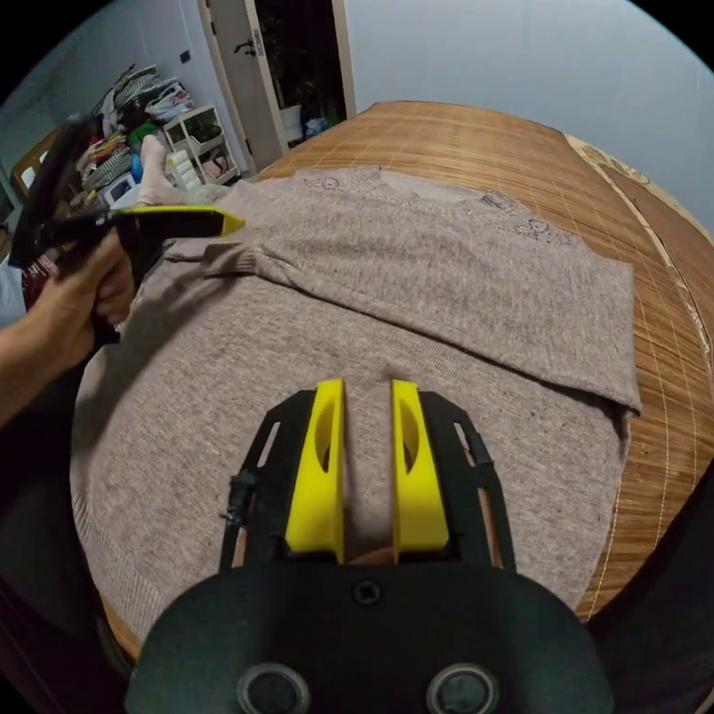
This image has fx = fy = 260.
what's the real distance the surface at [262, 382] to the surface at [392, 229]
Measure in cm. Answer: I get 19.3 cm.
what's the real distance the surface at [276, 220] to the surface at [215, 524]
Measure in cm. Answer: I get 30.7 cm.
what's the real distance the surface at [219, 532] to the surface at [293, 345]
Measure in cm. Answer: I get 14.0 cm.
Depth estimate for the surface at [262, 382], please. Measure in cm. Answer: Estimated at 18.1 cm.
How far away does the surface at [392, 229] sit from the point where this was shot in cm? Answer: 25.1 cm, roughly.
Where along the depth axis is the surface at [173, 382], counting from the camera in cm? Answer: Around 19.2 cm.
